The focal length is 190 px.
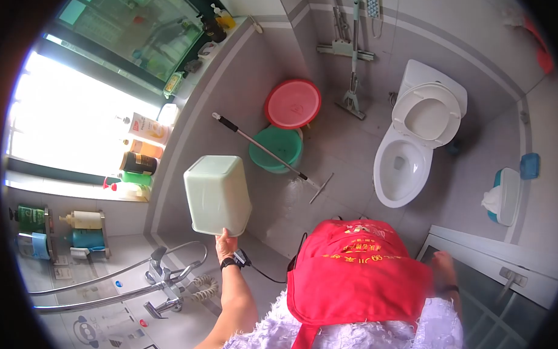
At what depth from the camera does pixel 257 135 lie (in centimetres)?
132.6

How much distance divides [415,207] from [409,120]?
0.768m

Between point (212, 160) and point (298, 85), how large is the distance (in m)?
1.004

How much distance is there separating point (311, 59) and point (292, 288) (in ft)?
4.488

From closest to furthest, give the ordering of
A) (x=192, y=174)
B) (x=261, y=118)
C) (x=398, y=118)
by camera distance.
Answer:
(x=192, y=174) < (x=398, y=118) < (x=261, y=118)

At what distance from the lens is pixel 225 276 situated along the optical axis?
48.2 centimetres

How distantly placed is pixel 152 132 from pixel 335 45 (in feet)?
3.474

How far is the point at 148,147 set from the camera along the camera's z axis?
0.670 m

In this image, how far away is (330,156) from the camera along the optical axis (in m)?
1.417

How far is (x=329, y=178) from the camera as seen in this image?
137.7 cm

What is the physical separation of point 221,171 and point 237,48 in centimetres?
66.4

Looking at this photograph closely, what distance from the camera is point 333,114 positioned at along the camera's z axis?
56.19 inches

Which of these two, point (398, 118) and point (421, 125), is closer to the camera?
point (421, 125)

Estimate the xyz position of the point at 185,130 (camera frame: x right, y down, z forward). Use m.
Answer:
(-0.438, -0.205, 0.782)

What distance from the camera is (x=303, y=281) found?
0.256m

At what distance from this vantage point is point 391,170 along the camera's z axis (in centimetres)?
106.8

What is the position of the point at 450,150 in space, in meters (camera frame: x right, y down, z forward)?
(1.282, -0.199, 0.957)

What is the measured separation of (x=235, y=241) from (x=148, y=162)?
529 millimetres

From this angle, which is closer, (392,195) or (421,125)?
(421,125)

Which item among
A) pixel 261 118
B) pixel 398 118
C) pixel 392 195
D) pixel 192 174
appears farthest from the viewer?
pixel 261 118

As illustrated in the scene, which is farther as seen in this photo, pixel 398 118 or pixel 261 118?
pixel 261 118

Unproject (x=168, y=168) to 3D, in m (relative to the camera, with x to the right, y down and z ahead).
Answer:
(-0.528, -0.034, 0.782)

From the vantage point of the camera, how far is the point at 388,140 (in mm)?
925
